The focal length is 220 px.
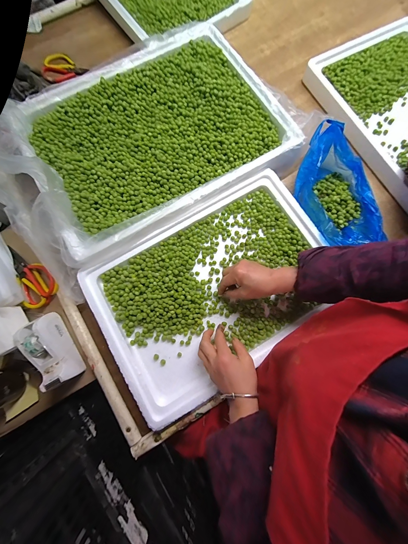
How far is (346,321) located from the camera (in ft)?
0.877

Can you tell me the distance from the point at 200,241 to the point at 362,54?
0.725 metres

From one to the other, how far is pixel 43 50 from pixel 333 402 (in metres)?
1.128

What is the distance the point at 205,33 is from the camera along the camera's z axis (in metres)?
0.602

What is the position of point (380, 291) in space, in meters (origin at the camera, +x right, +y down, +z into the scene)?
(0.264, 0.028, 0.326)

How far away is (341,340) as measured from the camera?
242 millimetres

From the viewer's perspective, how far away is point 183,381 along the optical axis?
444 mm

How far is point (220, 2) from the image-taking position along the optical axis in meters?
0.680

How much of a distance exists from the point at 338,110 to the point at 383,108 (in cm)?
13.9

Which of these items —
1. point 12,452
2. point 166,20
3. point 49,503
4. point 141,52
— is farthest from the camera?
point 166,20

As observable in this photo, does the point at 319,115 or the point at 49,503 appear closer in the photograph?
the point at 49,503

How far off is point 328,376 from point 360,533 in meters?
0.101

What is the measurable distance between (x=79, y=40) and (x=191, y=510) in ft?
4.480

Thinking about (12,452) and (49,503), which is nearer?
(49,503)

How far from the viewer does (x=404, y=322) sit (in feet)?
0.690

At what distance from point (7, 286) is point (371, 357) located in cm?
59.5

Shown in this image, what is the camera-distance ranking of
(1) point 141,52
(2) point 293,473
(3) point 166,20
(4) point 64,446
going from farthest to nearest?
1. (3) point 166,20
2. (1) point 141,52
3. (4) point 64,446
4. (2) point 293,473

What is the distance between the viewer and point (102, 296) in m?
0.474

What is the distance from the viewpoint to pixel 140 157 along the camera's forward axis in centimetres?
53.9

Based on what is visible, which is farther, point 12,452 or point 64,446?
point 12,452

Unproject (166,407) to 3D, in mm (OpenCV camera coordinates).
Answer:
(-71, 261, 421)

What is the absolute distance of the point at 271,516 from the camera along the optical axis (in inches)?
8.16

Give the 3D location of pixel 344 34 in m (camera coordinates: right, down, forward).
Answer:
(0.444, -0.750, 0.690)
